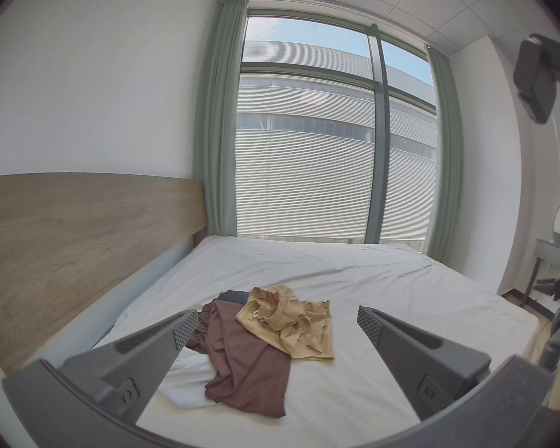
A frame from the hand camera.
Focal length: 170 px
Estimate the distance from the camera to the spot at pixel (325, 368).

0.37 m

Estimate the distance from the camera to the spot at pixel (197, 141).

1.25 m

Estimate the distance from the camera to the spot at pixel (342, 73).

1.28 m

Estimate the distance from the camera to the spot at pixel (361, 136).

1.49 m

